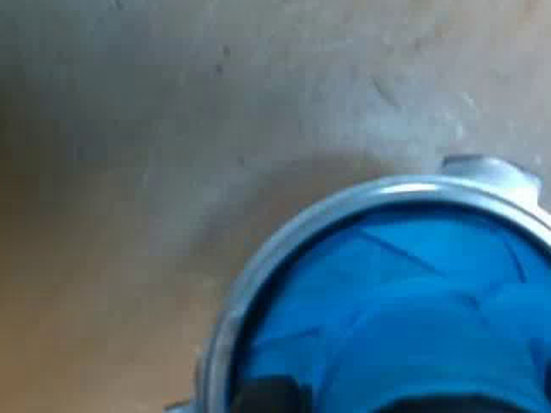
Prompt: Estimate how far the blue tamper at (423, 355) lies from the metal holder at (406, 209) in the physical scene.
A. 173 mm
B. 109 mm
C. 43 mm
D. 69 mm
Response: C.

Prompt: farther from camera: the blue tamper at (423, 355) than the point at (210, 40)?
A. Yes
B. No
Response: B.

Prompt: How far is the point at (99, 229) from the point at (210, 40)?
A. 21 mm
B. 36 mm
Response: B.

